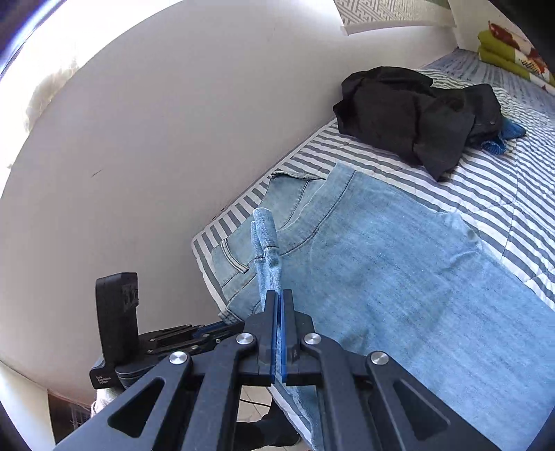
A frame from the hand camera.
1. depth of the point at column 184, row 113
Close to 12.0 inches.
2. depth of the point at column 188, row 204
Close to 15.5 inches.
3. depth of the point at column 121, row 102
Close to 9.0 inches.
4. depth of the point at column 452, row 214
Close to 7.1 inches.
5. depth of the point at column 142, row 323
Close to 17.6 inches.
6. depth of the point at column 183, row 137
Close to 12.9 inches.
